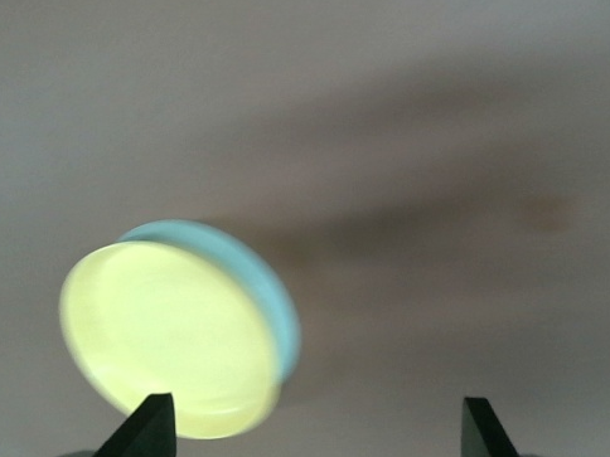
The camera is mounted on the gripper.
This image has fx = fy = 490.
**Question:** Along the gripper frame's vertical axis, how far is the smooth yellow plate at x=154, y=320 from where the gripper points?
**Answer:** 4.1 centimeters down

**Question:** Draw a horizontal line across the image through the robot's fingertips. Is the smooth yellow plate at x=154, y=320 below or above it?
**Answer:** above

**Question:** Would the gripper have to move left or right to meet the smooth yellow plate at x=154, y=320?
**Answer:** left

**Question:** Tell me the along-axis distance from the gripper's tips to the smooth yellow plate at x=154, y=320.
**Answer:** approx. 22.7 centimeters

